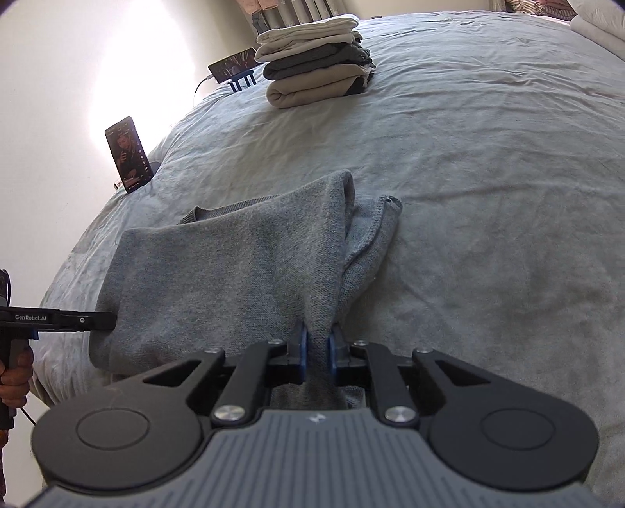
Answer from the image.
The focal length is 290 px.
What distance is the point at (451, 394) from the camera at?
61 mm.
Looking at this photo, what's the depth of the point at (258, 376)?
75 mm.
the depth at the point at (402, 96)?
387 mm.
Of the two, the point at (234, 261) and the point at (115, 127), which one is farther back?
The point at (115, 127).
Could you work out the distance between the point at (451, 394) and the point at (252, 489)?
51 mm.
How far is it from the point at (306, 207) over to the point at (402, 96)?
329 mm.
How far does the point at (252, 489) lie from the point of view of this shot?
37 mm.
